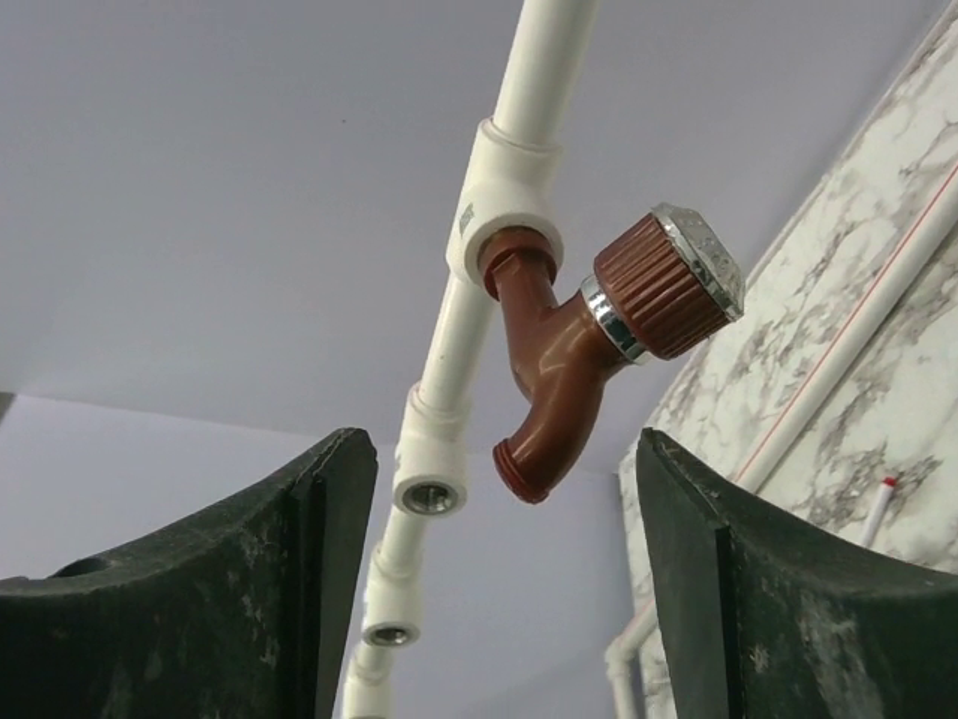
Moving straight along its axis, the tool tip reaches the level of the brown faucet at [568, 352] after 3 centimetres.
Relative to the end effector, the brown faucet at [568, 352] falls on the right.
